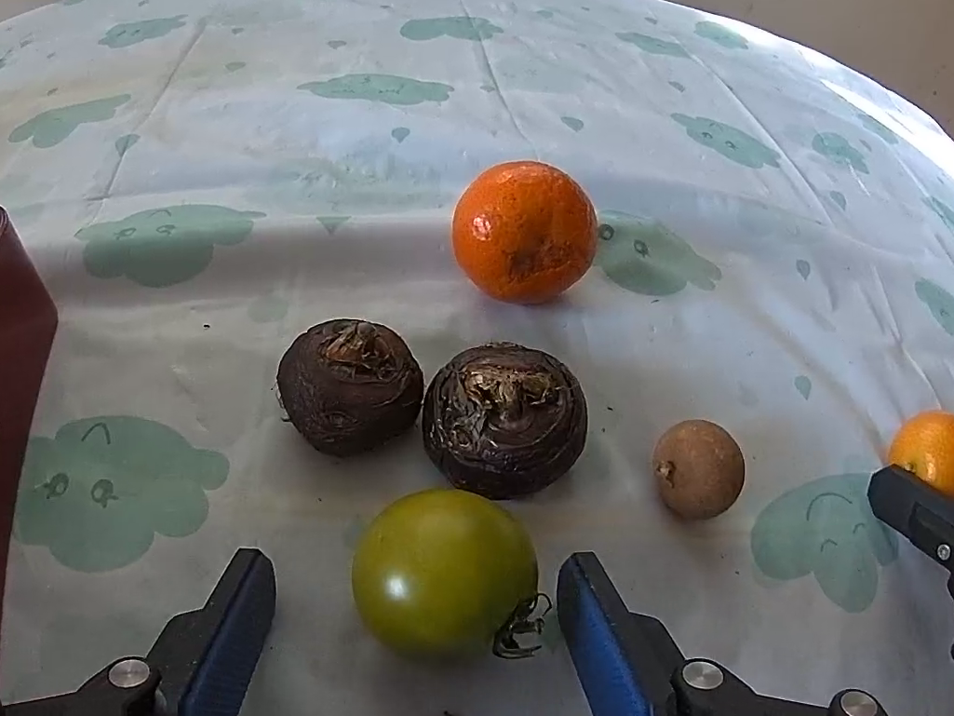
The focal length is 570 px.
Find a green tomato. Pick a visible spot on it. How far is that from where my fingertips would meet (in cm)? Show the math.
Where the fingertips would meet: pixel (413, 560), depth ≈ 13.1 cm
Green tomato: pixel (444, 573), depth ≈ 9.6 cm
Forward = object depth - fingertip depth = 9.6 - 13.1 = -3.5 cm
Right of the fingertips ≈ 0.5 cm
Down from the fingertips ≈ -0.7 cm
Distance = sqrt(forward^2 + right^2 + down^2) = sqrt((-3.5)^2 + 0.5^2 + (-0.7)^2) = 3.6 cm
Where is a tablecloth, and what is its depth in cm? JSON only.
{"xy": [318, 228], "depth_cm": 17.8}
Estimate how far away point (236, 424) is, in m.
0.145
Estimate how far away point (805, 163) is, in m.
0.257
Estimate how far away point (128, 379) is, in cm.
15.0
